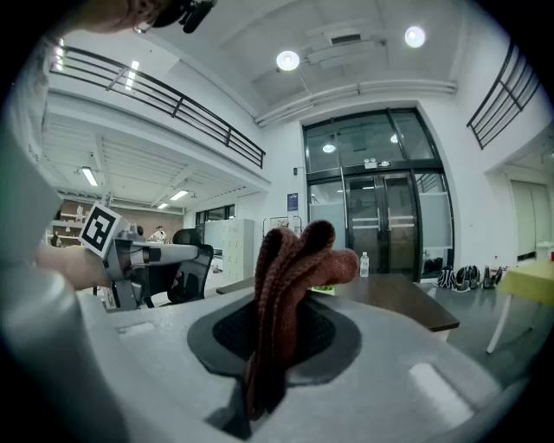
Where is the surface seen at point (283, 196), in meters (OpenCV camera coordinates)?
(0.114, -0.647, 3.246)

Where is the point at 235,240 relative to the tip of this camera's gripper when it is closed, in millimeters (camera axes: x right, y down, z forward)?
(-1177, 419, 3317)

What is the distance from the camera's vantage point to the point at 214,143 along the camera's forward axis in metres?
2.062

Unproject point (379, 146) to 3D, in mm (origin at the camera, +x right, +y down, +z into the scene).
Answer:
(2435, -1843, 2451)

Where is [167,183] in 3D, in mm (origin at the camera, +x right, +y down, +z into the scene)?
(-3177, -1109, 3002)

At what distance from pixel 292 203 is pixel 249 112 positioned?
307.1 centimetres

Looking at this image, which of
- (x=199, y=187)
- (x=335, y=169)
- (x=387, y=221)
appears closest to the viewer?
(x=387, y=221)

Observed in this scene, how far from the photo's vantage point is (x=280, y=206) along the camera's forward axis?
3.262 metres

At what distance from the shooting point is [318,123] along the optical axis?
3.252 m

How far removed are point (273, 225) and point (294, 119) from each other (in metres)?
3.157

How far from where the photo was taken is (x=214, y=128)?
2.308 metres

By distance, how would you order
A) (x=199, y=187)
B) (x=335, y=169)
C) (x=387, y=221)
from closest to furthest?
(x=387, y=221), (x=335, y=169), (x=199, y=187)

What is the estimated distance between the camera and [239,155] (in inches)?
102.42

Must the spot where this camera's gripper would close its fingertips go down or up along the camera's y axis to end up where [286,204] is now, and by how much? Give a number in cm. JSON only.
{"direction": "up", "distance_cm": 49.4}

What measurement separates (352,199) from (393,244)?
1312 mm

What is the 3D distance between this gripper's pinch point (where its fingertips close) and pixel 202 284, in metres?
0.969

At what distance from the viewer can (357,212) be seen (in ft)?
8.662

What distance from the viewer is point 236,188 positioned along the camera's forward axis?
3.895m

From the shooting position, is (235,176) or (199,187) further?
(199,187)

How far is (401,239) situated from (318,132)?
11.387ft

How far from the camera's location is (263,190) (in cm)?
343.6

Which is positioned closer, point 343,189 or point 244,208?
point 343,189

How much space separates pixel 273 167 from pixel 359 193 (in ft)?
7.605

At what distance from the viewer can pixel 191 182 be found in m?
3.169

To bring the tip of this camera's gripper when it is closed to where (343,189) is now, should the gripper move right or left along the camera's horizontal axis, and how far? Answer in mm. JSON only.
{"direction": "right", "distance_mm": 1474}

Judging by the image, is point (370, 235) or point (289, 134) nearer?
point (370, 235)

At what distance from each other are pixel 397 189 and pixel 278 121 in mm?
3814
